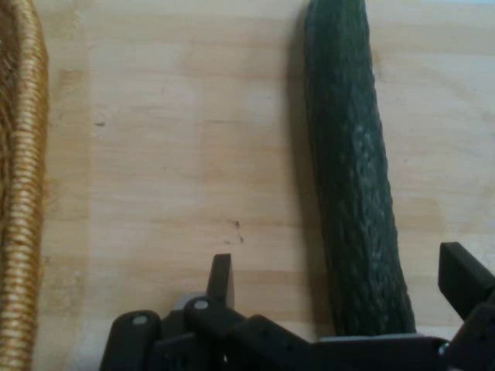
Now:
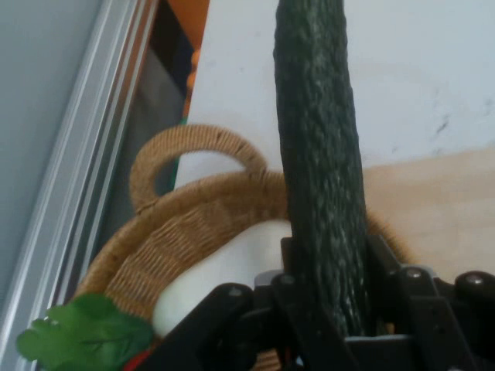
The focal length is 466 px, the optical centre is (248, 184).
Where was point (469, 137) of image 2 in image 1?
out of view
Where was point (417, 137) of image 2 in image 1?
out of view
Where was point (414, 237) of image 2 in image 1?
[95, 69]
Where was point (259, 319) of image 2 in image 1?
moved
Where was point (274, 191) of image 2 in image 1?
out of view
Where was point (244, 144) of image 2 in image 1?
out of view
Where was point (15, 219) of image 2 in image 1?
out of view
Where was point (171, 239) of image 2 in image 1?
out of view
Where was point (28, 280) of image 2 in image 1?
out of view
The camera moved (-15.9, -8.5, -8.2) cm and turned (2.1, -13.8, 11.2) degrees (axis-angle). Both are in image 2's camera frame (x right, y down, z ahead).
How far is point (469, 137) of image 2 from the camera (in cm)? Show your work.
Match in image 1: out of view, so can't triangulate
Estimated depth ≈ 39.4 cm
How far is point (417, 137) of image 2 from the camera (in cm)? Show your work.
Match in image 1: out of view, so can't triangulate
Estimated depth ≈ 40.9 cm
